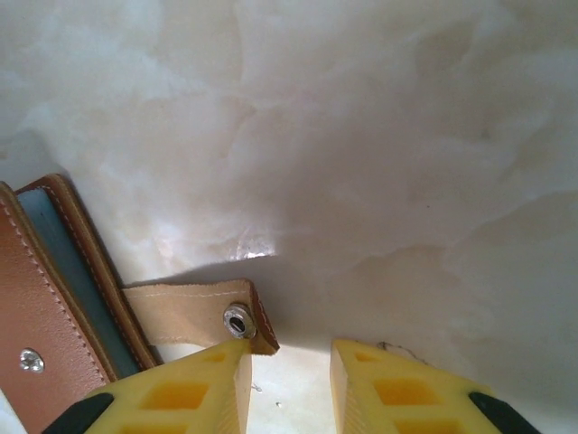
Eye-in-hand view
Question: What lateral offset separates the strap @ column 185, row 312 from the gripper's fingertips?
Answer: Left 0.031m.

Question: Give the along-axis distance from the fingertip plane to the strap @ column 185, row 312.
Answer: ~0.013m.

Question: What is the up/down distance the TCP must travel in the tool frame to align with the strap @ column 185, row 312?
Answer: Up 0.003m.

